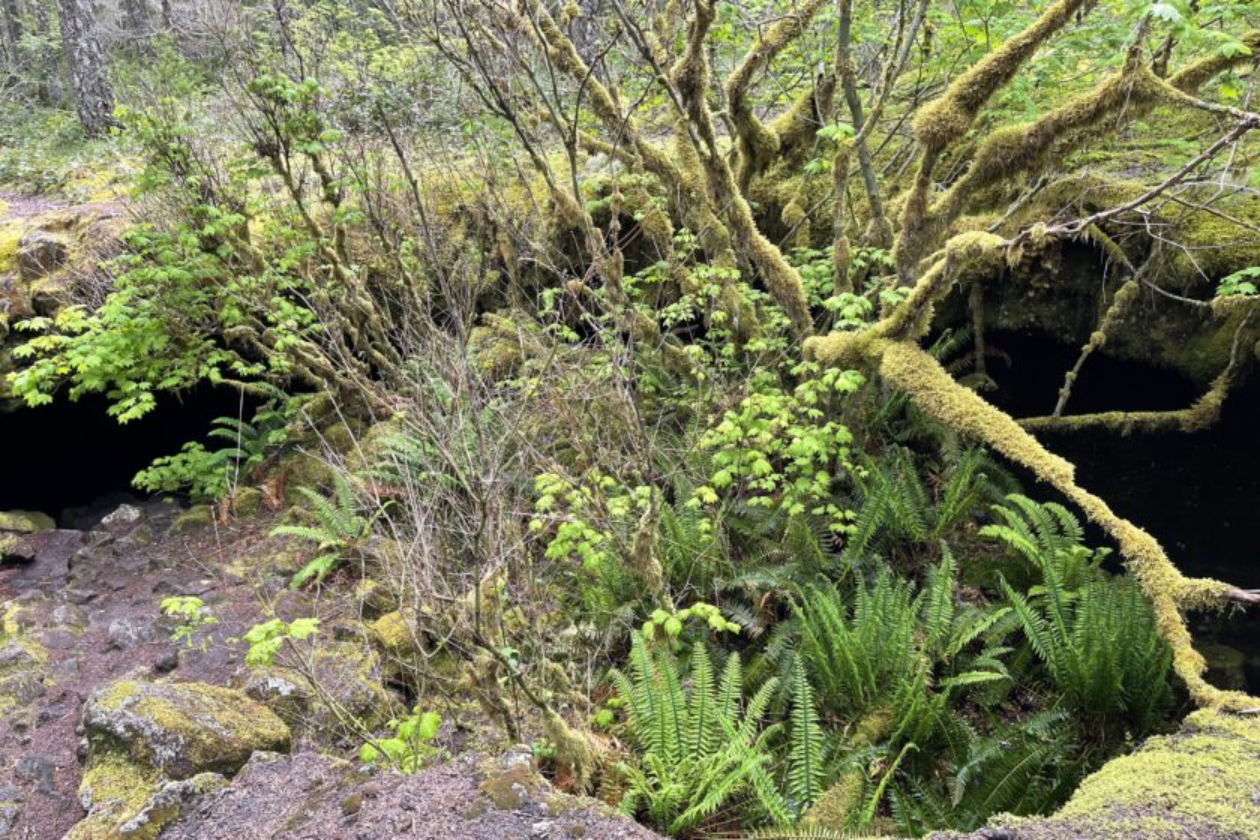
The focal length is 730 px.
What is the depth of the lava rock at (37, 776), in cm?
434.0
